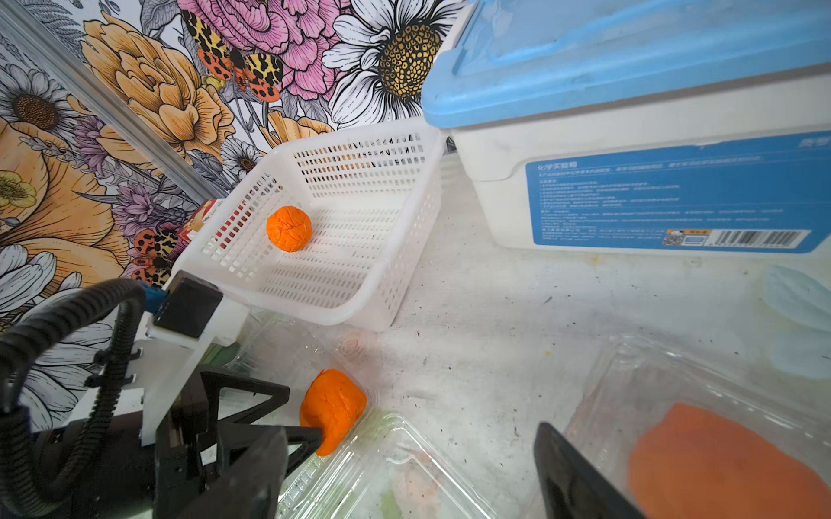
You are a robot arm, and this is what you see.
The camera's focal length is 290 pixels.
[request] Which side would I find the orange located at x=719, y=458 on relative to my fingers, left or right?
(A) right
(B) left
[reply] (A) right
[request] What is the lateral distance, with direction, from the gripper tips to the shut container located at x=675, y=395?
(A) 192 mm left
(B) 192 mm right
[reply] (B) 192 mm right
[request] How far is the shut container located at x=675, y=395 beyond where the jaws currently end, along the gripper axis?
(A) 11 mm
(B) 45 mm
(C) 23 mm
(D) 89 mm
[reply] (D) 89 mm
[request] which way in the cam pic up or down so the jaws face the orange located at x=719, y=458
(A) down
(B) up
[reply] (A) down
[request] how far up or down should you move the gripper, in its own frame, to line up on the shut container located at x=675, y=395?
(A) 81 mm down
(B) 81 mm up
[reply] (A) 81 mm down
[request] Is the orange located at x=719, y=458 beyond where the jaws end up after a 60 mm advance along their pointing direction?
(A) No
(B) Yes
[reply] (A) No
